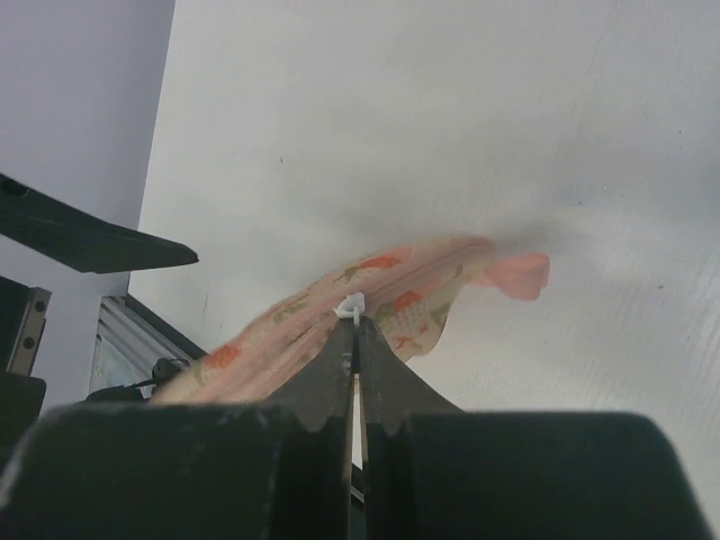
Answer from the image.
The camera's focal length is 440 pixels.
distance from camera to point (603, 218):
308 mm.
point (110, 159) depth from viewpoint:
695 mm.
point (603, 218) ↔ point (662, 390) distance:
122 mm.
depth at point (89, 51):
623 mm.
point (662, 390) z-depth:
289 mm.
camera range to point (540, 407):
335 mm.
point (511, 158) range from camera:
346 mm.
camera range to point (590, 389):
314 mm.
